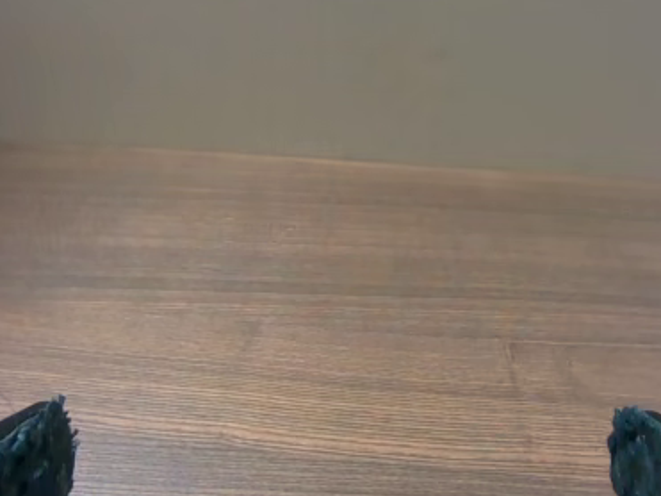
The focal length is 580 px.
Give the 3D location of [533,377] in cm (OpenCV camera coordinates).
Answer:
(12.5, 7.9, 35.3)

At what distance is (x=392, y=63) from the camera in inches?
22.73

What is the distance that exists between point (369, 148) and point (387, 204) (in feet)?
0.346

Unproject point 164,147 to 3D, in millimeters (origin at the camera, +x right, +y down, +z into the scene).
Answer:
(-185, -113, 652)

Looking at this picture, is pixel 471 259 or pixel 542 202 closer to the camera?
pixel 471 259

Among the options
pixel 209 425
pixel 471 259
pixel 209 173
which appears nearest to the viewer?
pixel 209 425

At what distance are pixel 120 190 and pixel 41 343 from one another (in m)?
0.223

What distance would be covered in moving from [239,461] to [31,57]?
519 mm

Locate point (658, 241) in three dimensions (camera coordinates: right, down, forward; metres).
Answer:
(0.290, -0.006, 0.496)

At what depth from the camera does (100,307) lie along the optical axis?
40.6 centimetres

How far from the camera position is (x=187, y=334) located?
38.3 cm

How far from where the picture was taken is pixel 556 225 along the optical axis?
1.699 feet

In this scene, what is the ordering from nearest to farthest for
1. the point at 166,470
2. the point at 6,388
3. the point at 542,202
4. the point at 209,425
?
1. the point at 166,470
2. the point at 209,425
3. the point at 6,388
4. the point at 542,202

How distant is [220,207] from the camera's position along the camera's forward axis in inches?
20.98

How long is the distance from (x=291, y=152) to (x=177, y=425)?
0.381 meters

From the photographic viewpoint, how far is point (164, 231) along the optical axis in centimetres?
49.6

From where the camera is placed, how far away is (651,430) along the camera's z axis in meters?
0.087

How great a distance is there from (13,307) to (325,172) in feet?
1.031

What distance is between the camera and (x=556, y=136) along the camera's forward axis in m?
0.597

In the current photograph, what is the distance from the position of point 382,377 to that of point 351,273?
111 millimetres

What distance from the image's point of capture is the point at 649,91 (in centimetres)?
56.3

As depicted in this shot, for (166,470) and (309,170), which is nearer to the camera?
(166,470)

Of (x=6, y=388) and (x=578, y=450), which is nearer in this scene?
(x=578, y=450)
